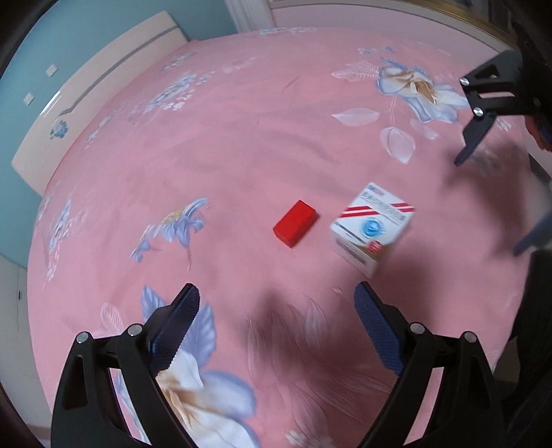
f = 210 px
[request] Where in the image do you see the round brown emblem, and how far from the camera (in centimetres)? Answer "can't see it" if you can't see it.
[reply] can't see it
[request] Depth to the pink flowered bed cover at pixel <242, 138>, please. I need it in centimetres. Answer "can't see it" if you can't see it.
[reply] 28.3 cm
